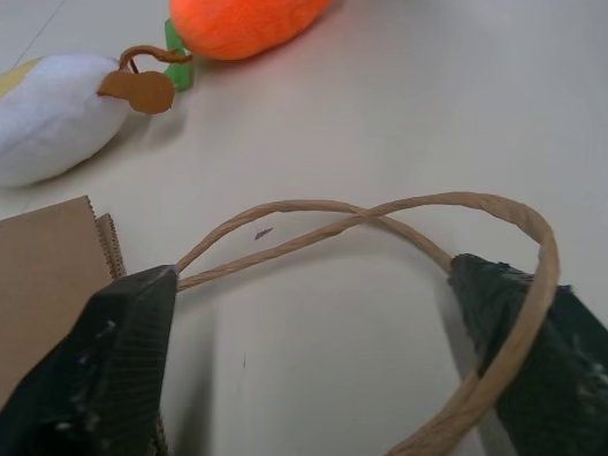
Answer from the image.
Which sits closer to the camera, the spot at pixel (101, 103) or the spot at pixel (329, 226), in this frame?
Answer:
The spot at pixel (329, 226), I think.
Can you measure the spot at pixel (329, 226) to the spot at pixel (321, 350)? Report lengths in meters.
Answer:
Approximately 0.040 meters.
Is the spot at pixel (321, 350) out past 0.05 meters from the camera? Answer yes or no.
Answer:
Yes
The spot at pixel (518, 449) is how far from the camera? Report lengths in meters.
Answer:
0.072 meters, roughly.
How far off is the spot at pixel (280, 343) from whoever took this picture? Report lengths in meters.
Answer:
It's roughly 0.124 meters from the lens.
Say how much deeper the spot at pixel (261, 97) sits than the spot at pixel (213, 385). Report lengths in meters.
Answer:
0.094 meters farther.
